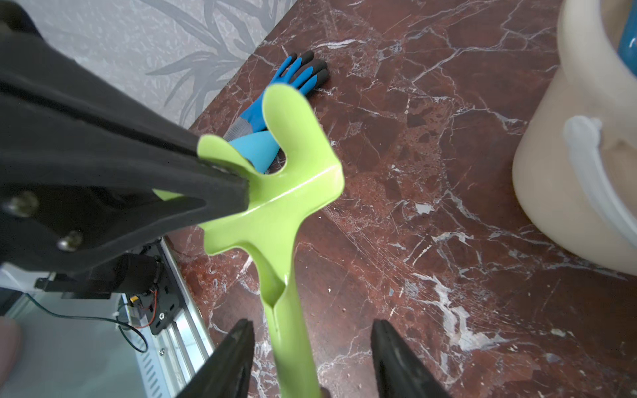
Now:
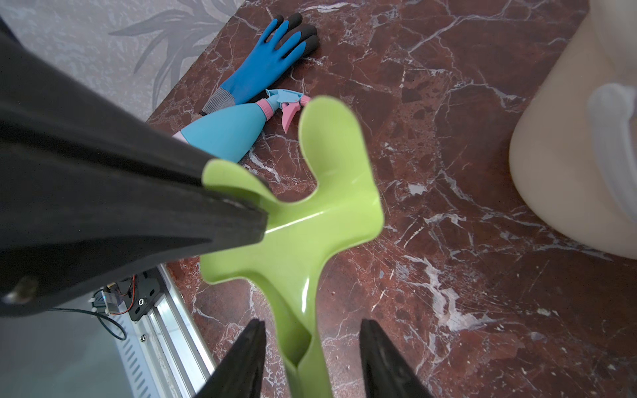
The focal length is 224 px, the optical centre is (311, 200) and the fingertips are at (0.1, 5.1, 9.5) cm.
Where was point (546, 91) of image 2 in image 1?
[538, 116]
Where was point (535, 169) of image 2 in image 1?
[535, 189]
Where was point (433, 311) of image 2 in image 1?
[443, 329]
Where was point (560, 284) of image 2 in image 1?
[573, 303]
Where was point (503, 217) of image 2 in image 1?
[511, 236]
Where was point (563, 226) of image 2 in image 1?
[569, 244]
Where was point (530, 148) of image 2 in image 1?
[530, 169]
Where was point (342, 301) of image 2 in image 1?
[352, 318]
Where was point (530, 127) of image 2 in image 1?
[529, 148]
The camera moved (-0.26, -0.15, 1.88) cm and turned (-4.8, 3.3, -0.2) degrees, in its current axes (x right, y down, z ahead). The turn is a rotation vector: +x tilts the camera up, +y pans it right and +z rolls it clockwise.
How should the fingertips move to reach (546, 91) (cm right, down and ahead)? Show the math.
In image 1: (538, 116)
Lens distortion: small
Corrected for the turn = (538, 116) rotated by (4.8, -3.3, 0.2) degrees = (521, 100)
Shift in x = 521 - 546 = -25 px
Pixels from centre = 521 - 311 = 210 px
Depth = (focal length * move right - pixels from centre * move ahead) / shift = (224 * (-0.26) - 210 * 1.88) / (-25) = (-58.24 - 394.8) / (-25) = -453.04 / (-25) = 18.1 cm
Right of the camera: about 19.1 cm
Down from the camera: about -8.3 cm
Offset = (right, down, depth) - fingertips = (19.1, -8.3, 18.1) - (0.1, 5.1, 9.5) = (19.0, -13.4, 8.6) cm
Would the fingertips close on that exact spot? no
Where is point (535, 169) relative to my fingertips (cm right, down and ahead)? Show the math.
In image 1: (535, 189)
Lens distortion: small
Corrected for the turn = (535, 189) rotated by (4.8, -3.3, 0.2) degrees = (512, 172)
Shift in x = 512 - 535 = -23 px
Pixels from centre = 512 - 311 = 201 px
Depth = (focal length * move right - pixels from centre * move ahead) / shift = (224 * (-0.26) - 201 * 1.88) / (-23) = (-58.24 - 377.88) / (-23) = -436.12 / (-23) = 19.0 cm
Right of the camera: about 19.1 cm
Down from the camera: about -2.4 cm
Offset = (right, down, depth) - fingertips = (19.1, -2.4, 19.0) - (0.1, 5.1, 9.5) = (19.0, -7.5, 9.5) cm
Would the fingertips close on that exact spot? no
